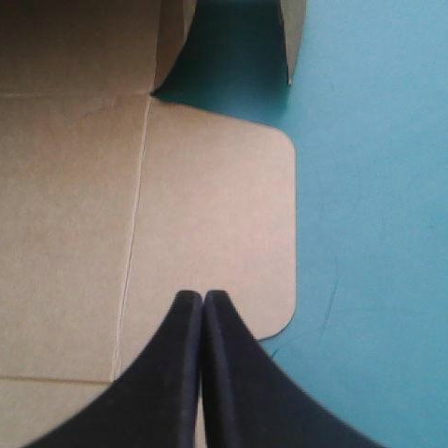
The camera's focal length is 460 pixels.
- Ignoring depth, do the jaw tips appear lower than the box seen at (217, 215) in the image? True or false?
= true
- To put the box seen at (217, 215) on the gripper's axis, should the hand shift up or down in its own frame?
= down
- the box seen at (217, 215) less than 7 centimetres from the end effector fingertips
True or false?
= false
